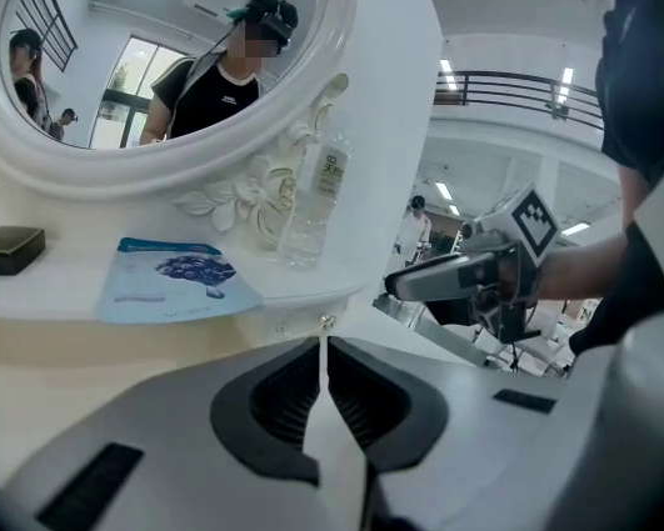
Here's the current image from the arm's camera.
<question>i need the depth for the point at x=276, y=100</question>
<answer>Looks like 7.3 in.</answer>
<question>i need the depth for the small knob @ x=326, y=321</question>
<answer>Looks like 10.1 in.</answer>
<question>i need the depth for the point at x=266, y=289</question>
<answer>Looks like 7.2 in.</answer>
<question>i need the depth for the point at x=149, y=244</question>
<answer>Looks like 6.3 in.</answer>
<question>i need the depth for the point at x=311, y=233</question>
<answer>Looks like 9.7 in.</answer>
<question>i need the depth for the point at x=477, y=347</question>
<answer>Looks like 78.2 in.</answer>
